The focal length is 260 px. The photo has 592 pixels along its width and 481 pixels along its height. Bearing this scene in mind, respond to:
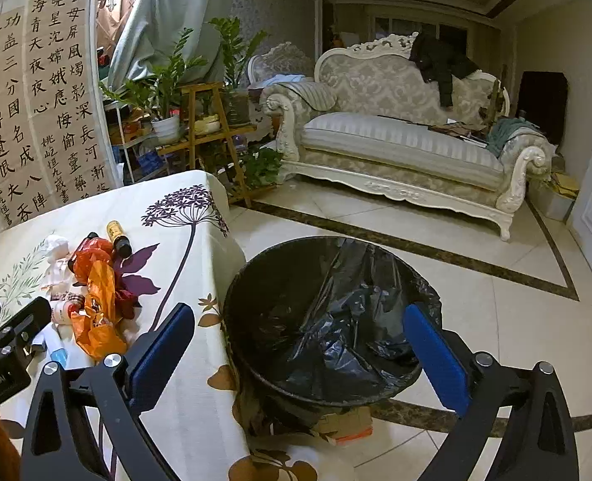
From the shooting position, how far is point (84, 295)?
21.5 cm

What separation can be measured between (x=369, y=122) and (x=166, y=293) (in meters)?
1.486

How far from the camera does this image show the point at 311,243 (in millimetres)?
416

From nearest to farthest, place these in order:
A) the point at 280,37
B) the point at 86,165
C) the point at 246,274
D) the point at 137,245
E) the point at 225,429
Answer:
the point at 225,429 → the point at 137,245 → the point at 246,274 → the point at 86,165 → the point at 280,37

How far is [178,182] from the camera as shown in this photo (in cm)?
42.5

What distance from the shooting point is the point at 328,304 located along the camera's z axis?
1.310 feet

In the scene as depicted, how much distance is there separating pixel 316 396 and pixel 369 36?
233.13 inches

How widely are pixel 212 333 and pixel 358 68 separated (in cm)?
213.6

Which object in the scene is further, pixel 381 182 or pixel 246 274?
pixel 381 182

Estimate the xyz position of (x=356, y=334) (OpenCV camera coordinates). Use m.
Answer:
(0.079, 0.123, 0.314)

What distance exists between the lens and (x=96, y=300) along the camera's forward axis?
0.167m

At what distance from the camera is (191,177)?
0.438 m

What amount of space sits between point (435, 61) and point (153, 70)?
1.856 meters

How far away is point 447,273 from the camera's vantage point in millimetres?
1078

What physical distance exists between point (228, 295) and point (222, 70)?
1.684 metres

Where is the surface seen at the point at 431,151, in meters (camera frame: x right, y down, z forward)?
(0.735, -0.479, 1.200)

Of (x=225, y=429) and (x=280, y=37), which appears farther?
(x=280, y=37)

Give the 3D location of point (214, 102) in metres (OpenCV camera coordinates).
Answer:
(-0.412, -0.686, 1.112)

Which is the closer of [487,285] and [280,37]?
[487,285]

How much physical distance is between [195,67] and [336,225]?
126.9 cm

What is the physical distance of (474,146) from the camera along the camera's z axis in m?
1.129

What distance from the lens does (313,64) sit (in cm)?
353.2

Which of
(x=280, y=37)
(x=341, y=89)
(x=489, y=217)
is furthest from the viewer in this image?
(x=280, y=37)
